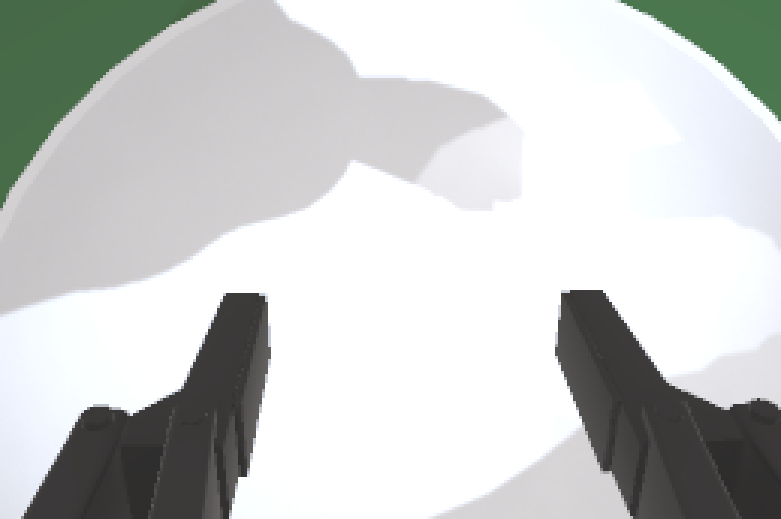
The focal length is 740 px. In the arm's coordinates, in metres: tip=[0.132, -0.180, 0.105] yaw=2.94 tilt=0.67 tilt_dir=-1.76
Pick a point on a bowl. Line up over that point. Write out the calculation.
Bowl: at (417, 345)
Spot straight below the gripper: (405, 337)
Gap right in the picture ≈ 0.004 m
Gap up in the picture ≈ -0.002 m
Picture right, in the arm's axes = (cos(yaw), sin(yaw)) = (cos(2.94), sin(2.94)) = (-0.980, 0.200)
Picture up, in the arm's axes = (-sin(yaw), cos(yaw)) = (-0.200, -0.980)
Move = gap right · picture right + gap up · picture up = 0.004 · (-0.980, 0.200) + (-0.002) · (-0.200, -0.980) = (-0.004, 0.003) m
Target = tip + move = (0.132, -0.180) + (-0.004, 0.003) = (0.128, -0.177) m
Distance to move = √((-0.004)² + 0.003²) = 0.005 m
Already lined up (within 0.02 m)? 0.005 < 0.02, so yes
